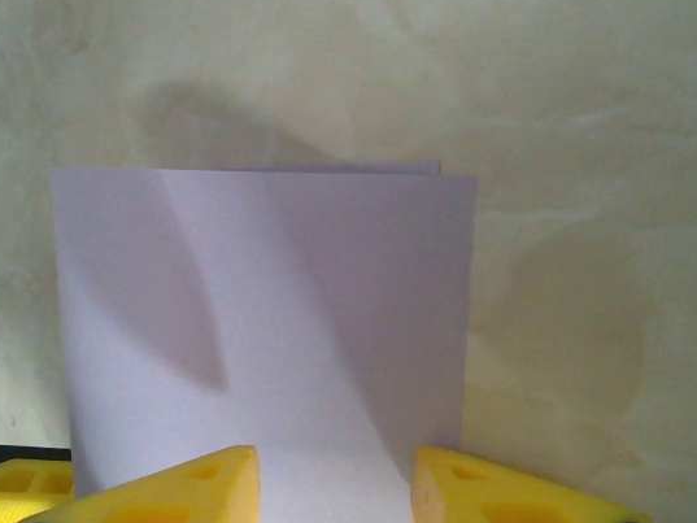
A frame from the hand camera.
From the viewpoint of this shot, is the spot at column 440, row 452 under 7 cm away?
Nope.
How far into the scene is the spot at column 140, row 456, counting from the camera, in cm? Tell me briefly.
Roughly 11.3 cm from the viewpoint.
what depth is the spot at column 403, row 366 at
In cm, please. Tell me briefly.
8.8 cm.
From the camera's point of view, is the spot at column 213, row 339 or the spot at column 230, row 462 farther away? Answer in a sentence.
The more distant is the spot at column 213, row 339.
What is the distance between the spot at column 52, row 475 and the spot at column 403, row 366, measured point to point, in cm? Tell me briefly.
Best guess: 11.4 cm.
